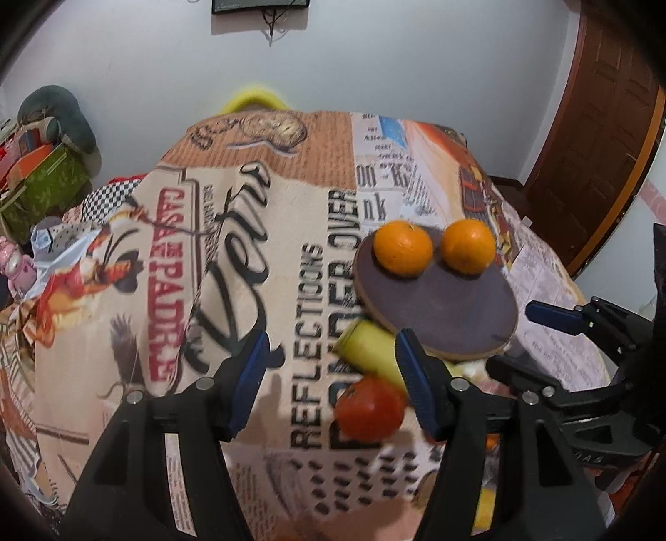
[INFO] depth reading for the surface at (422,75): 100.3 cm
[INFO] closer to viewer the surface at (370,222) vs the surface at (230,457): The surface at (230,457)
[INFO] camera range to the surface at (513,387): 10.7 cm
